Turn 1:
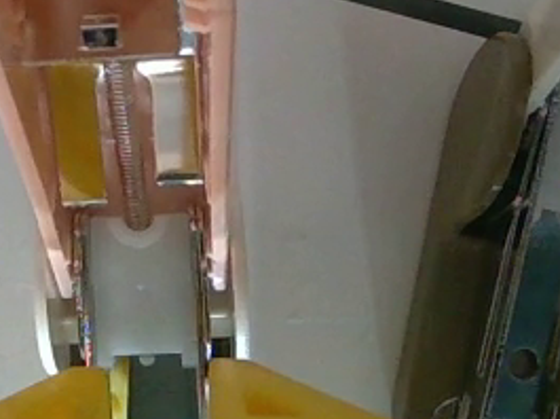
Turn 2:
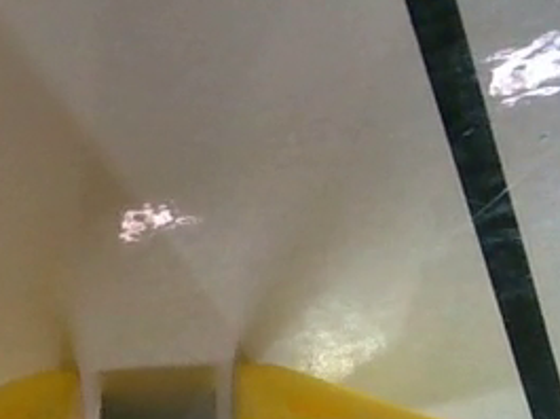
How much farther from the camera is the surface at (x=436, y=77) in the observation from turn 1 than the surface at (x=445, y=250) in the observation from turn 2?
4.7 cm
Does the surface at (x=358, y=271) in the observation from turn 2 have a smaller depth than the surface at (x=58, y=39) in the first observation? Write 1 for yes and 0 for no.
0
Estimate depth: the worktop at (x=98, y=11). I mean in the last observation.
6.8 cm
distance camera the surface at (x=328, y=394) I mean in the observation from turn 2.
8.5 cm
